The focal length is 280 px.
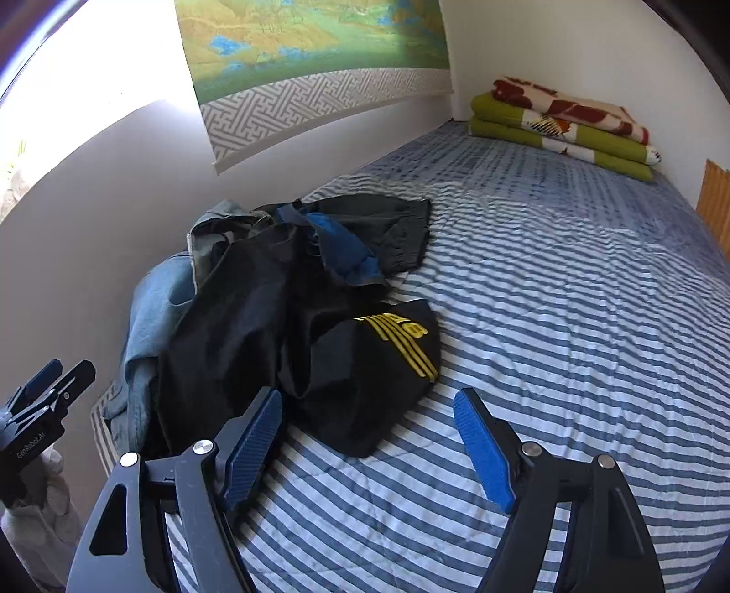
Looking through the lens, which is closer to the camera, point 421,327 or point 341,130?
point 421,327

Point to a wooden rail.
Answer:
(714, 205)

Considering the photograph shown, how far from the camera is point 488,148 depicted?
2.738 ft

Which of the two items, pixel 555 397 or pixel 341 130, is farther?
pixel 341 130

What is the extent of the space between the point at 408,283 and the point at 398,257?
0.062 m

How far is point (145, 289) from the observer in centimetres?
29.0

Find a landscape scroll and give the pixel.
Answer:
[315,59]

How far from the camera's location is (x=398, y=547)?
188mm

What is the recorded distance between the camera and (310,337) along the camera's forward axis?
26.7cm

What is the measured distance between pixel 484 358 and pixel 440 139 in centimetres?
105.2

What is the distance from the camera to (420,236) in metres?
0.460

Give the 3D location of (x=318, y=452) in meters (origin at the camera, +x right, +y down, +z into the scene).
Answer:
(-0.049, 0.139, 0.264)

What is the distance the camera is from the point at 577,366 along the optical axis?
0.253m

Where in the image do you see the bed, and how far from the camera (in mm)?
[570, 319], 294 mm

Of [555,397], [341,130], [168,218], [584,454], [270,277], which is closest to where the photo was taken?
[584,454]

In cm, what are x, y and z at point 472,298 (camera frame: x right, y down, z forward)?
(13.9, -2.4, 35.4)

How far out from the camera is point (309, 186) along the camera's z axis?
73.6cm

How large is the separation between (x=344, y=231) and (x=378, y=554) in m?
0.394

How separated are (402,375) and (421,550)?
0.175 meters

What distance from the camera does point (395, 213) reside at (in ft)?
1.696
